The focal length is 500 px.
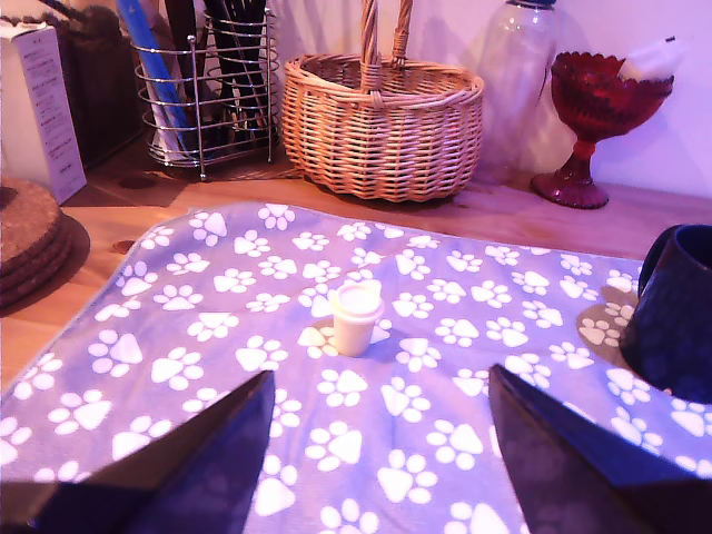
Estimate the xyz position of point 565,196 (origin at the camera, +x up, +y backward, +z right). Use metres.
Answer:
(0.089, -0.597, 0.244)

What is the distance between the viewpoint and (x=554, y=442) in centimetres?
8.9

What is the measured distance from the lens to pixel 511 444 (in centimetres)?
10.9

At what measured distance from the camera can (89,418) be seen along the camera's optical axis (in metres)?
0.288

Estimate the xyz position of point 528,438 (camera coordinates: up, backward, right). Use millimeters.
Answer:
(-33, -99, 33)

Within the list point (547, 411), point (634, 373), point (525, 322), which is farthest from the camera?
point (525, 322)

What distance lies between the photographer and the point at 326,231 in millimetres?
483

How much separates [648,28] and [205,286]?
560 millimetres

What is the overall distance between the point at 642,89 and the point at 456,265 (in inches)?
10.78

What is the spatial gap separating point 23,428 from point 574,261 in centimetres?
45.1

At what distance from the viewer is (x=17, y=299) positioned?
36.8 centimetres

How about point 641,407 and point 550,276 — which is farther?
point 550,276

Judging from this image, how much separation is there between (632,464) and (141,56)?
53.8 centimetres

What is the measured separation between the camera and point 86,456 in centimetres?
26.9

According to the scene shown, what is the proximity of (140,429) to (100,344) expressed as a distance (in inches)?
3.03

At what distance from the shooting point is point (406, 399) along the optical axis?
320 mm

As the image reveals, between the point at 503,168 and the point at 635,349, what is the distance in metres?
0.366

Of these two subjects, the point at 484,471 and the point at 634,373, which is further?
the point at 634,373

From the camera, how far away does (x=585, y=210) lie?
59.1 centimetres

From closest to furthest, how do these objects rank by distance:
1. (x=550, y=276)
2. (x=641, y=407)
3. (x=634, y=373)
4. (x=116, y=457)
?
(x=116, y=457)
(x=641, y=407)
(x=634, y=373)
(x=550, y=276)

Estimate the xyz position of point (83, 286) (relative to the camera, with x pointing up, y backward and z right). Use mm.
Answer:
(-12, -389, -212)

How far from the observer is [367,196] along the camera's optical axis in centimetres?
53.8

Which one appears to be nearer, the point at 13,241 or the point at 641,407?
the point at 641,407
